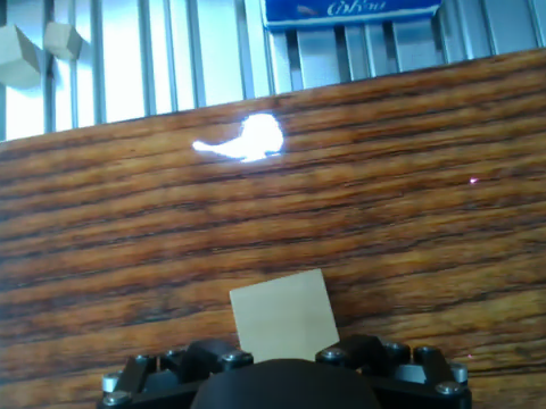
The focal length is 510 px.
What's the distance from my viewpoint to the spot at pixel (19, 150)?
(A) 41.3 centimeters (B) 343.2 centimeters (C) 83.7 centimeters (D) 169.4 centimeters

A

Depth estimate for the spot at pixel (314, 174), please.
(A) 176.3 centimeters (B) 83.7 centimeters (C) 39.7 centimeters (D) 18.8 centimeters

C

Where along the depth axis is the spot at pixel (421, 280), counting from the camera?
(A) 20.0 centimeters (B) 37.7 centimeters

B

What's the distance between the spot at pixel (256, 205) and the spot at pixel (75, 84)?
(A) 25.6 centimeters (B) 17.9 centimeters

B

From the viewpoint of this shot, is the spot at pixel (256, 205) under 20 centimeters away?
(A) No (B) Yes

A

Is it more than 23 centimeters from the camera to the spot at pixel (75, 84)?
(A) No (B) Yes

B

